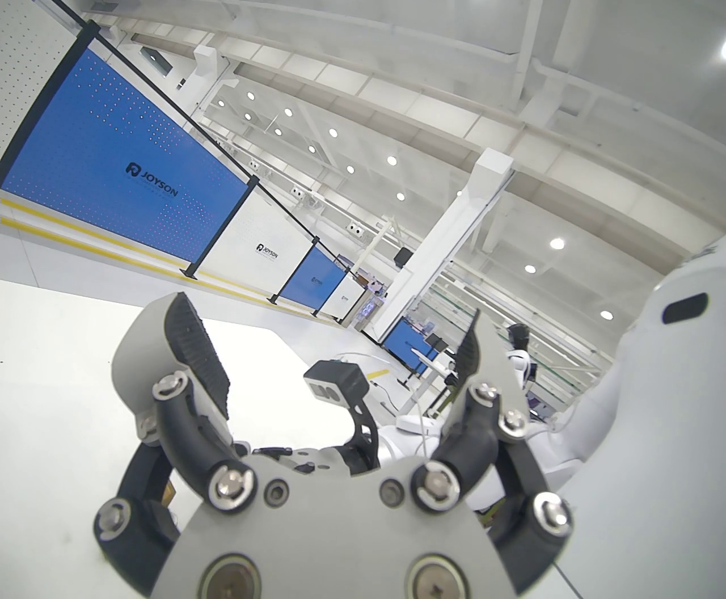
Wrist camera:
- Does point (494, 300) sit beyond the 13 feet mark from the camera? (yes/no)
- yes
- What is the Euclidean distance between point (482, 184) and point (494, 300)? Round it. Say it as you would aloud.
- eleven feet
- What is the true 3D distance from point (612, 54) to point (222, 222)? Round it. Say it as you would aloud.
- seventeen feet
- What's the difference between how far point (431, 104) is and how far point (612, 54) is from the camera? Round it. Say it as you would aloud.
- eight feet
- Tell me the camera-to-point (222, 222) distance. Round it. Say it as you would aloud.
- nine feet
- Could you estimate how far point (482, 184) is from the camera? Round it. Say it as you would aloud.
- fifteen feet
